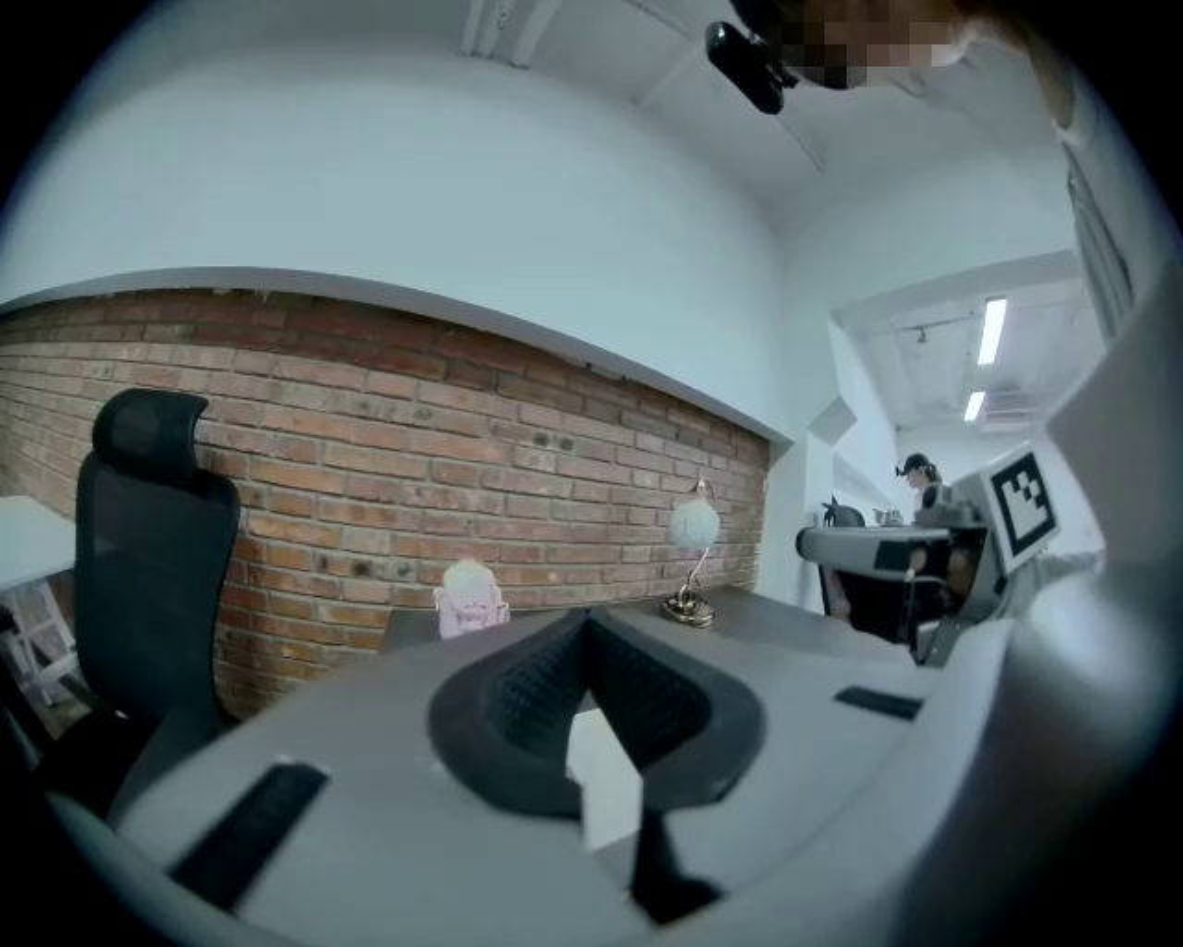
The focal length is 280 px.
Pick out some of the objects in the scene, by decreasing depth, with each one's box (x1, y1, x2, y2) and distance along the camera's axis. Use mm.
- table lamp: [662, 477, 721, 627]; 665 mm
- pink toy figure: [434, 560, 510, 640]; 436 mm

